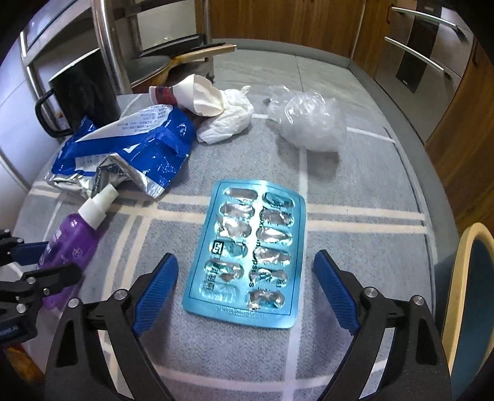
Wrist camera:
**Question:** What's the blister pack @ 247,256's width? (in centimeters) Leave out the unit.
**Answer:** 6.8

